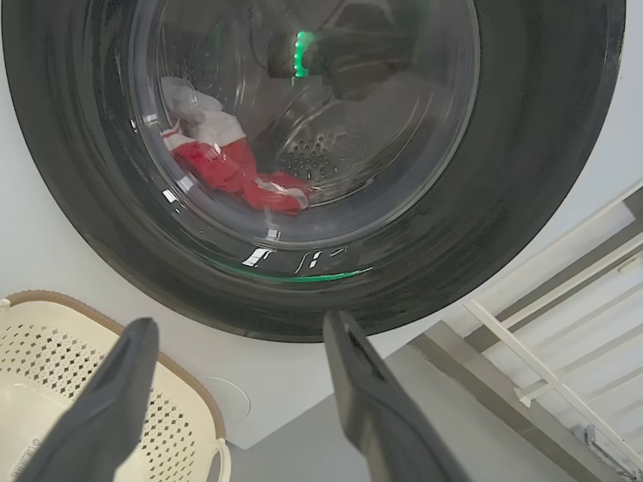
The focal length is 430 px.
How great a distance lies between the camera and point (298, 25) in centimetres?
39.1

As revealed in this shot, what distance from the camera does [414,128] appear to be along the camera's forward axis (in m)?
0.409

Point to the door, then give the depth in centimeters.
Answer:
(70, 166), 35.6 centimeters

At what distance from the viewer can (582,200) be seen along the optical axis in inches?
17.26

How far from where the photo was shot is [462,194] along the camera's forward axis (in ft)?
1.284

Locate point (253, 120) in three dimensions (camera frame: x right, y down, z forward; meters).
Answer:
(-0.073, -0.129, 0.450)

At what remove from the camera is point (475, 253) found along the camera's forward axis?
0.406 meters

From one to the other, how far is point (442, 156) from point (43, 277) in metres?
0.448

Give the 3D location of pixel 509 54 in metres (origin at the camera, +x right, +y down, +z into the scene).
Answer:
(0.140, -0.140, 0.342)

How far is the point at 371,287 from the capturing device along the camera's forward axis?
42.4cm

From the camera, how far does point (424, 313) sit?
1.441 ft

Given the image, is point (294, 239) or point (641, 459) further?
point (641, 459)

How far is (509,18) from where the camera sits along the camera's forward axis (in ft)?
1.081

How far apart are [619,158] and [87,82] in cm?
47.1

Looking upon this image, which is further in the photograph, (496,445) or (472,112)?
(496,445)

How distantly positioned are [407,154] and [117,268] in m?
0.309

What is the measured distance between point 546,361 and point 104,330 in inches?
65.73

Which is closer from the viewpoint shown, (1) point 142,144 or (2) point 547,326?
(1) point 142,144
